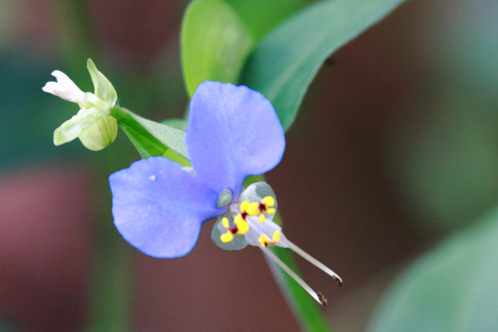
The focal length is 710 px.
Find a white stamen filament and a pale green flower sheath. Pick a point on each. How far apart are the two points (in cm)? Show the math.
White stamen filament: pixel (297, 251), depth: about 7.3 cm
Pale green flower sheath: pixel (89, 111), depth: about 6.7 cm
Difference across the image: about 2.4 cm
Depth difference = 7.3 - 6.7 = 0.6 cm
Straight-line distance = sqrt(difference across the image^2 + depth difference^2) = sqrt(2.4^2 + 0.6^2) = 2.5 cm
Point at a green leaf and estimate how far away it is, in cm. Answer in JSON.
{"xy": [149, 134], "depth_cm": 7.1}
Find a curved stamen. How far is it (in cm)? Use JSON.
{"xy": [290, 273], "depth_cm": 7.8}
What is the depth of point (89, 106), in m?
0.069
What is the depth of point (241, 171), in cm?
7.2
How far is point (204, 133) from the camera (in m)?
0.067
